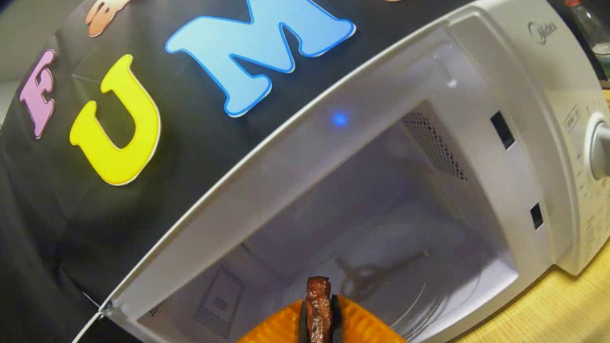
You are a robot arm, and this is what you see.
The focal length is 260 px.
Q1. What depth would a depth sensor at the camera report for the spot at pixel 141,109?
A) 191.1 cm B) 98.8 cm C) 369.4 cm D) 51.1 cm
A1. D) 51.1 cm

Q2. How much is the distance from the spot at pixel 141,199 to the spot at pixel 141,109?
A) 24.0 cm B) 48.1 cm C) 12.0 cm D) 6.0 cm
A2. A) 24.0 cm

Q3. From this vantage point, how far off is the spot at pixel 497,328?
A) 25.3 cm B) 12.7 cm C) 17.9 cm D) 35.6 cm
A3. B) 12.7 cm

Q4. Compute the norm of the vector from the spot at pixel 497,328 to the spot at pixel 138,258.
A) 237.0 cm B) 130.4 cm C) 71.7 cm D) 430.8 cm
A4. C) 71.7 cm

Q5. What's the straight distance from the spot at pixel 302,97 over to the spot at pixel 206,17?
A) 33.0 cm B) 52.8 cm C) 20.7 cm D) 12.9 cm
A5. A) 33.0 cm

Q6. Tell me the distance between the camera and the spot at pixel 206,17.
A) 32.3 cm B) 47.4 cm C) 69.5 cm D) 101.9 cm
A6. B) 47.4 cm

